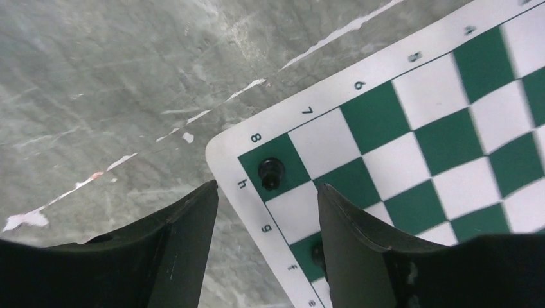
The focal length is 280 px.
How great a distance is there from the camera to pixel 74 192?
0.631ft

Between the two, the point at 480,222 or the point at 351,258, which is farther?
the point at 480,222

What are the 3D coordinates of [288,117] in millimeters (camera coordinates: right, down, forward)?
(7, -23, 182)

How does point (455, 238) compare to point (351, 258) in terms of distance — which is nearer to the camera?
point (351, 258)

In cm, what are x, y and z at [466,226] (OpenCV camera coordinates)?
(13.8, 5.4, 20.1)

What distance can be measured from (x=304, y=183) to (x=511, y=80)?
150 mm

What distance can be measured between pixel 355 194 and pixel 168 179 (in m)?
0.130

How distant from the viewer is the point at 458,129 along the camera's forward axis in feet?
0.606

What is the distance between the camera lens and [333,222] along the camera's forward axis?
105 millimetres

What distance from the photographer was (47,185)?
0.626 ft

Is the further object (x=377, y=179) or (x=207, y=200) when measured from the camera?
(x=377, y=179)

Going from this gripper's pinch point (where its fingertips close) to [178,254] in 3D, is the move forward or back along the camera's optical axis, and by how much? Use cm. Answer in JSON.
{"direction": "back", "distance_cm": 6.0}

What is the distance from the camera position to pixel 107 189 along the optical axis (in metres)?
0.192

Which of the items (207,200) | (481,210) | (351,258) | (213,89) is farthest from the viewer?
(481,210)

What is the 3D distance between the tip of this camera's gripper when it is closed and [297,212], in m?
0.057

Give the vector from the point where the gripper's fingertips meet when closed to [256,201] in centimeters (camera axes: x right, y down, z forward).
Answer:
(-0.9, 1.5, 4.6)

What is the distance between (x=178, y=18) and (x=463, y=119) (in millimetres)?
193

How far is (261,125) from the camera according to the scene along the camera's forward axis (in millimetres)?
182

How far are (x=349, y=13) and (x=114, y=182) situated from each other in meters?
0.190

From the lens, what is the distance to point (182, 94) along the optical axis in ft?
0.584

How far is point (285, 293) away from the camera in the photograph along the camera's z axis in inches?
8.39

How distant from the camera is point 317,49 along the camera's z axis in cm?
17.3

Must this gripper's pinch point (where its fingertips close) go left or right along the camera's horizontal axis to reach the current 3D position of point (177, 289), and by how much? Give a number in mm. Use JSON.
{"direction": "left", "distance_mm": 26}

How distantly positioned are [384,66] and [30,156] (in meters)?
0.241

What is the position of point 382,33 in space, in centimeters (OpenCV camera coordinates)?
(6.4, -7.4, 17.1)

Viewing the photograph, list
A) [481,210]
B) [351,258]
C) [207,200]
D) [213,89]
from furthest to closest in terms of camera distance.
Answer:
[481,210], [213,89], [207,200], [351,258]

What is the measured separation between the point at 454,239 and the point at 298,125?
14.4 centimetres
